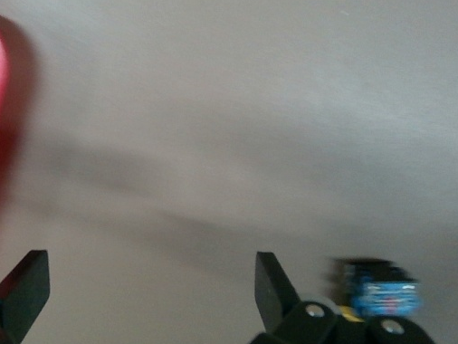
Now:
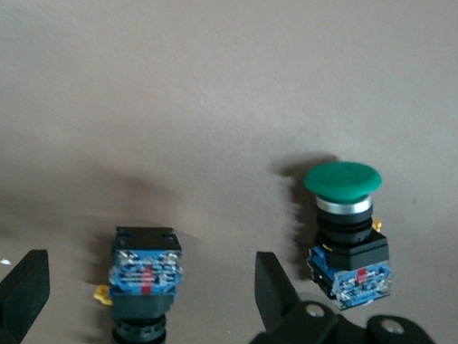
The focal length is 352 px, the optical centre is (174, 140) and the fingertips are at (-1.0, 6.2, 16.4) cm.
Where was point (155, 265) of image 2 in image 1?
[398, 294]
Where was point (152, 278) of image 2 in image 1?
[396, 303]
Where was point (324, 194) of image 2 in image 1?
out of view
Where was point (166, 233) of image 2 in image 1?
[392, 266]
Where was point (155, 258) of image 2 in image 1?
[397, 289]
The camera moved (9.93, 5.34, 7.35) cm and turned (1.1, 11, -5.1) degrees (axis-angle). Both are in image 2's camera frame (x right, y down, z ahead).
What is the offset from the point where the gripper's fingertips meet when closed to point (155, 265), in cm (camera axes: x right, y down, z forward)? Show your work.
Same point in image 1: (398, 294)
Lens distortion: small
With the camera's turn undone = (398, 294) rotated by (-1.1, -11, 5.1) degrees = (301, 303)
Shift in x = 301 - 155 = 146 px
Pixels from centre = 301 - 174 = 127 px
Depth = (focal length * move right - pixels from centre * move ahead) / shift = (352 * 9.93 - 127 * 7.35) / 146 = (3495.36 - 933.45) / 146 = 2561.91 / 146 = 17.5 cm
Right of the camera = (x - centre x) * depth / focal length = (155 - 174) * 17.5 / 352 = -0.9 cm
Down from the camera = (y - centre y) * depth / focal length = (265 - 140) * 17.5 / 352 = 6.2 cm
Offset = (right, down, depth) - fingertips = (-0.9, 6.2, 17.5) - (-1.0, 6.2, 16.4) = (0.1, 0.0, 1.1) cm
Between the fingers? maybe
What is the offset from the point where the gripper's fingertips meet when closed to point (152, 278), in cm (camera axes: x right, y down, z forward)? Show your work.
Same point in image 1: (396, 303)
Lens distortion: small
With the camera's turn undone = (396, 303) rotated by (-1.1, -11, 5.1) degrees = (299, 311)
Shift in x = 299 - 152 = 147 px
Pixels from centre = 299 - 174 = 125 px
Depth = (focal length * move right - pixels from centre * move ahead) / shift = (352 * 9.93 - 125 * 7.35) / 147 = (3495.36 - 918.75) / 147 = 2576.61 / 147 = 17.5 cm
Right of the camera = (x - centre x) * depth / focal length = (152 - 174) * 17.5 / 352 = -1.1 cm
Down from the camera = (y - centre y) * depth / focal length = (278 - 140) * 17.5 / 352 = 6.9 cm
Offset = (right, down, depth) - fingertips = (-1.1, 6.9, 17.5) - (-1.0, 6.2, 16.4) = (-0.1, 0.7, 1.1) cm
Between the fingers? maybe
